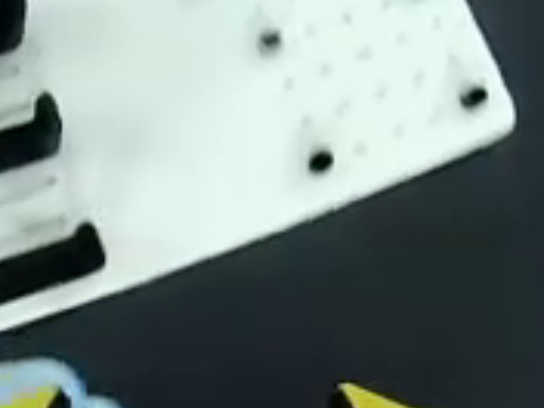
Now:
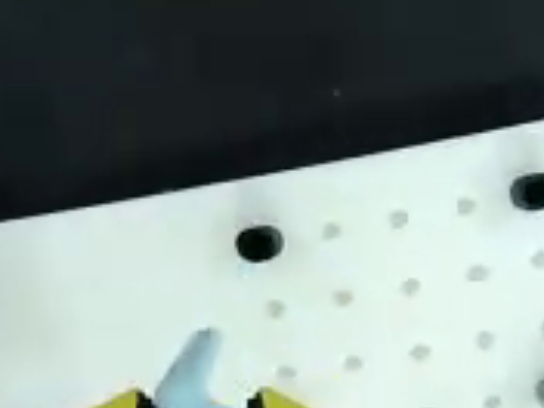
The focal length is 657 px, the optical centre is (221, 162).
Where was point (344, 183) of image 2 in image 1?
out of view
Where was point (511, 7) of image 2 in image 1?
out of view
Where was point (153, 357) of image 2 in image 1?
[170, 22]
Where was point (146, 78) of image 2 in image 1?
out of view
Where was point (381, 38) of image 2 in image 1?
out of view
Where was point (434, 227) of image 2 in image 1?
out of view
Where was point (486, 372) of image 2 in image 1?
out of view
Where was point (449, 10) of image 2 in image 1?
out of view
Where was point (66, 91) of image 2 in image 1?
out of view
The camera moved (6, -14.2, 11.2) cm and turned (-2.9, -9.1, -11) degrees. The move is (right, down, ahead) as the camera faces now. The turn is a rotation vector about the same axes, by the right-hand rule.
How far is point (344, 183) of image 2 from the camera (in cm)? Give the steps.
Same point in image 1: out of view, so can't triangulate
Estimated depth ~ 18.5 cm
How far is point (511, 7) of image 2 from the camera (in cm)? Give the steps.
Same point in image 1: out of view, so can't triangulate
Estimated depth ~ 18.3 cm
